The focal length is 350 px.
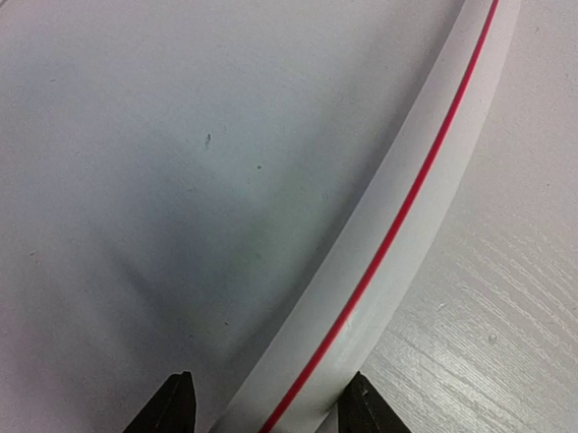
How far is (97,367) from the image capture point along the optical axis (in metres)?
0.103

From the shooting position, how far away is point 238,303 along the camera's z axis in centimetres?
10.4

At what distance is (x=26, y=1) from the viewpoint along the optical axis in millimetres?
172

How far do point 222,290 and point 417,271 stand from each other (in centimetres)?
6.0

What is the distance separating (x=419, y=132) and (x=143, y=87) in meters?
0.109

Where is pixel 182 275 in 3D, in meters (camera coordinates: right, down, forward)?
(-0.034, 0.019, 0.108)

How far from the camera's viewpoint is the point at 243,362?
99 mm

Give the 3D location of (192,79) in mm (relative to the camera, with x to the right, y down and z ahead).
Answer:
(-38, -55, 127)

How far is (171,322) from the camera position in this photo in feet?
0.342

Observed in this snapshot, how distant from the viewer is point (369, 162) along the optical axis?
4.33 inches

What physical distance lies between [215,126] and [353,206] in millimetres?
57

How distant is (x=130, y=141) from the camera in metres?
0.123

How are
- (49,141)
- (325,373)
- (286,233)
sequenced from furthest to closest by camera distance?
(49,141) → (286,233) → (325,373)

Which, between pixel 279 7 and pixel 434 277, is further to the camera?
pixel 279 7

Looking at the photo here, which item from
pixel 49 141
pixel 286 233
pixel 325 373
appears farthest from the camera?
pixel 49 141

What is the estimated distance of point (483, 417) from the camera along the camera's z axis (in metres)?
0.085

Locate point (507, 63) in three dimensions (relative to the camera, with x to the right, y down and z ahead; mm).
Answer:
(88, -61, 111)

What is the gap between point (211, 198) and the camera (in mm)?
113

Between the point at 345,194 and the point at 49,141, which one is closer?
the point at 345,194

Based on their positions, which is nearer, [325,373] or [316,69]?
[325,373]

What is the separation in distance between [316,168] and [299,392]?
0.068 m

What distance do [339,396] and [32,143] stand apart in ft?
0.550

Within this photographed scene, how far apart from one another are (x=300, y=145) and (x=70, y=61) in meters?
0.133
